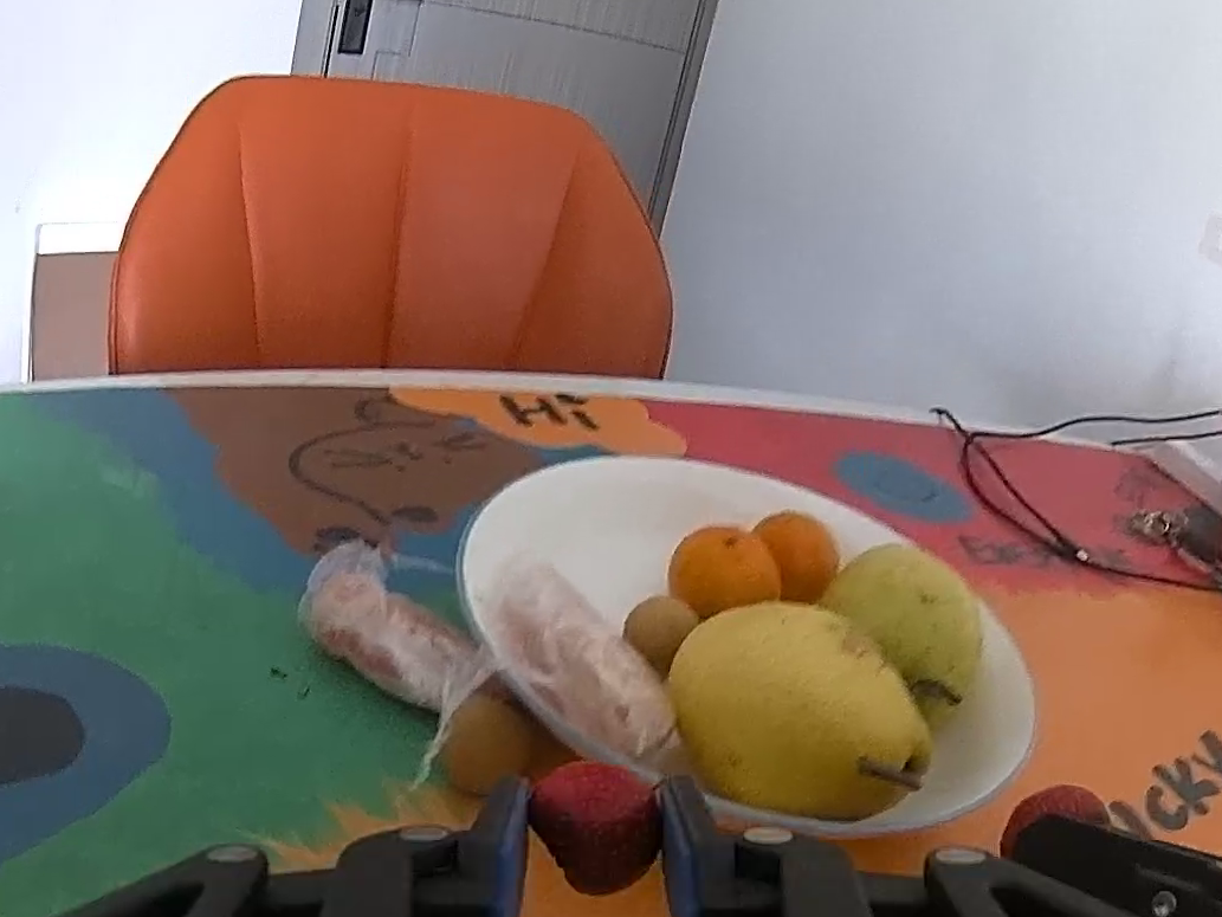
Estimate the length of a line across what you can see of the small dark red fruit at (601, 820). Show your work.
Physical size ≈ 1.9 cm
Edges: (552, 854), (650, 788)
Size in the image = √((650 − 552)² + (854 − 788)²) = 118 px
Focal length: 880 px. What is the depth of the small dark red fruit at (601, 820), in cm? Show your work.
Depth = focal length × physical size ÷ size in the image = 880 × 1.9 ÷ 118 = 14.2 cm
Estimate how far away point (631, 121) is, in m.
1.78
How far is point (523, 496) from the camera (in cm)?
31.7
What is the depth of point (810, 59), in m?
1.38
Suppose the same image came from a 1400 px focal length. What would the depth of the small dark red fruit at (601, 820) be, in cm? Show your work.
Depth = focal length × physical size ÷ size in the image = 1400 × 1.9 ÷ 118 = 22.5 cm
